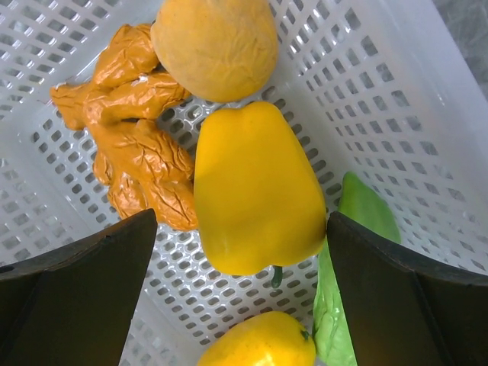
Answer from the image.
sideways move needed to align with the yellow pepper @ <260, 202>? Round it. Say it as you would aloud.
right by one centimetre
